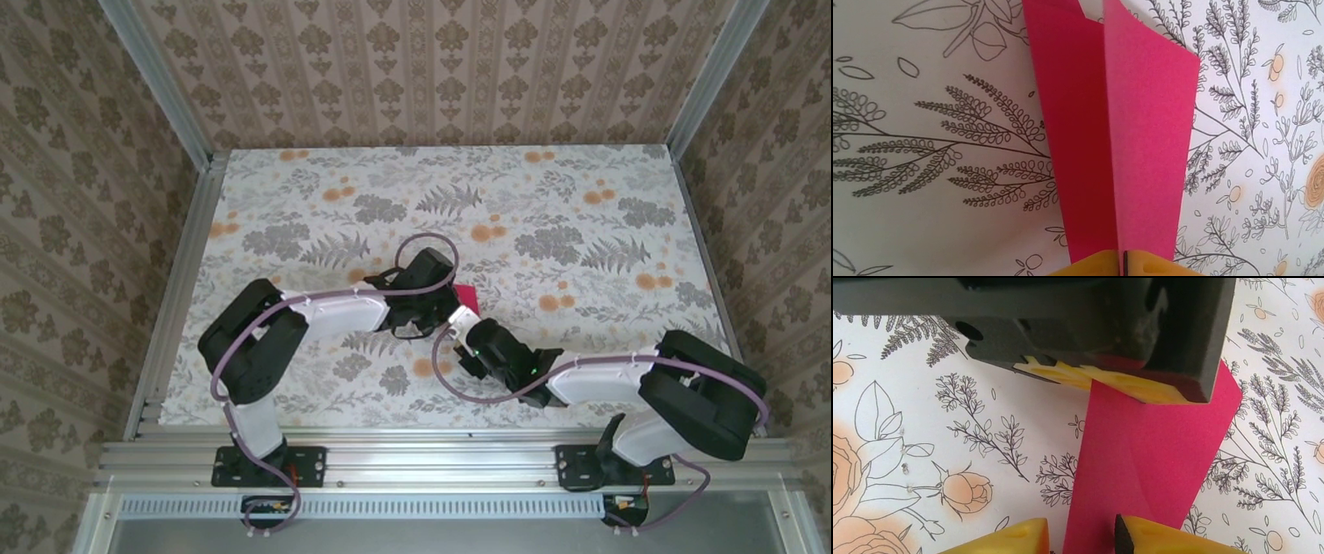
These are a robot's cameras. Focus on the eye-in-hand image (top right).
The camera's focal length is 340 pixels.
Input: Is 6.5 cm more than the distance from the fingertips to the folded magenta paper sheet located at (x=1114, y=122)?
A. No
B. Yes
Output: B
